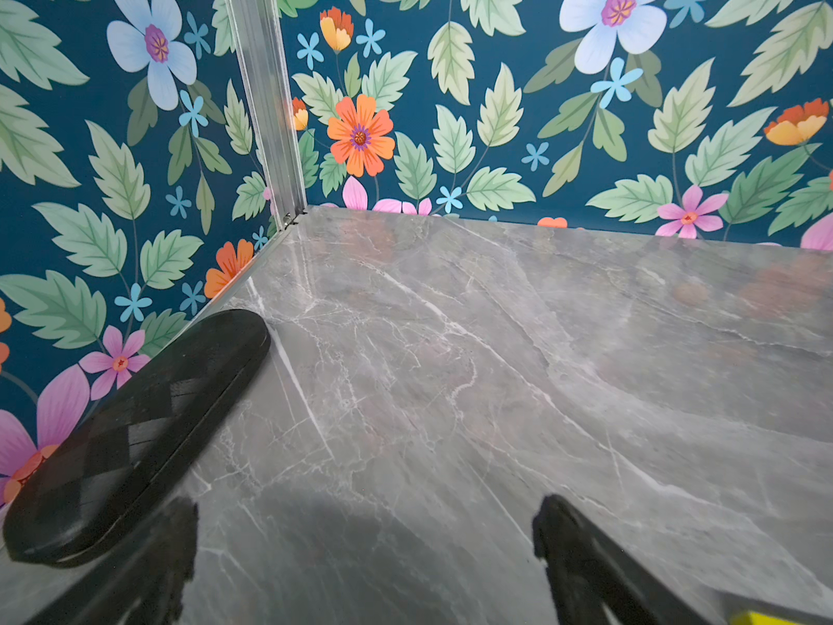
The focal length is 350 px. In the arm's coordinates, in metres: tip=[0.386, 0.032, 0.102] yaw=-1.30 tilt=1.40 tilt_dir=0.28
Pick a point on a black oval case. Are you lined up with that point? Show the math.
Black oval case: pixel (134, 432)
Going straight down, the gripper lands at: (383, 621)
Offset right in the image ≈ -0.126 m
Offset up in the image ≈ 0.065 m
Image right, in the arm's axes = (cos(yaw), sin(yaw)) = (cos(-1.30), sin(-1.30)) = (0.267, -0.964)
Image up, in the arm's axes = (-sin(yaw), cos(yaw)) = (0.964, 0.267)
Move = offset right × image right + offset up × image up = -0.126 × (0.267, -0.964) + 0.065 × (0.964, 0.267) = (0.029, 0.139) m
Goal = tip + move = (0.386, 0.032) + (0.029, 0.139) = (0.415, 0.171) m
Length of the move = √(0.029² + 0.139²) = 0.142 m
Lined up (within 0.02 m)? 0.142 ≥ 0.02, so no
